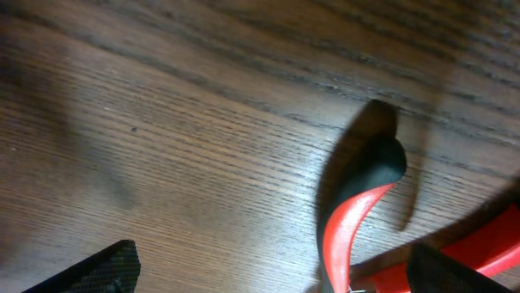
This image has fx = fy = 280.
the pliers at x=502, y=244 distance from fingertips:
7.4 centimeters
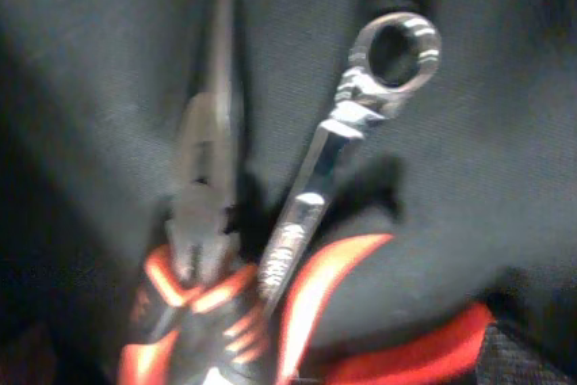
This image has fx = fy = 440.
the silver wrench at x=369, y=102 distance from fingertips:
6.0 centimeters
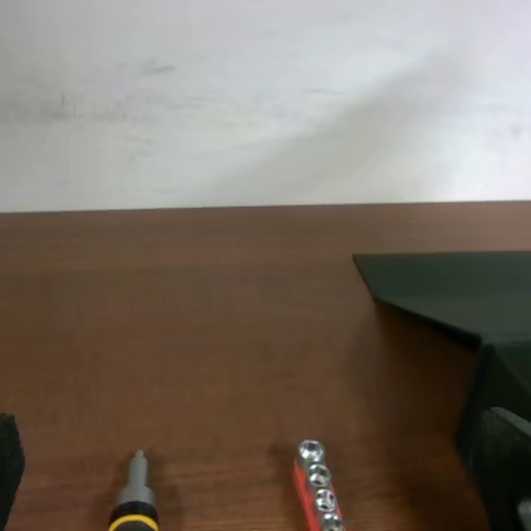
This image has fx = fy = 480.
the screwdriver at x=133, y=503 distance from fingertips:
18.1 centimeters
